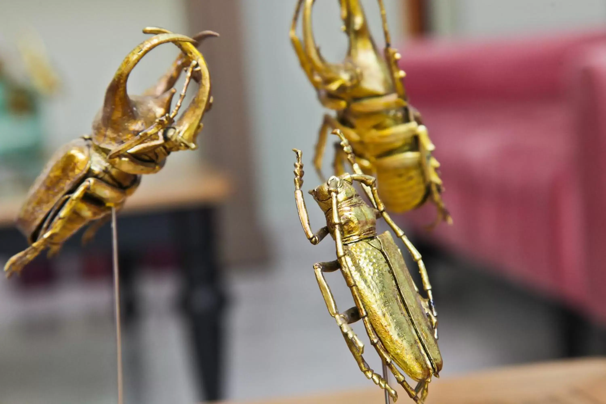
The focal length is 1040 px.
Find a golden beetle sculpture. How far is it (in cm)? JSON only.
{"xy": [115, 151], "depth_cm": 31.7}
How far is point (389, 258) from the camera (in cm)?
30.3
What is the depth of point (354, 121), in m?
0.352
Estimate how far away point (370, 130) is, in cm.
35.0
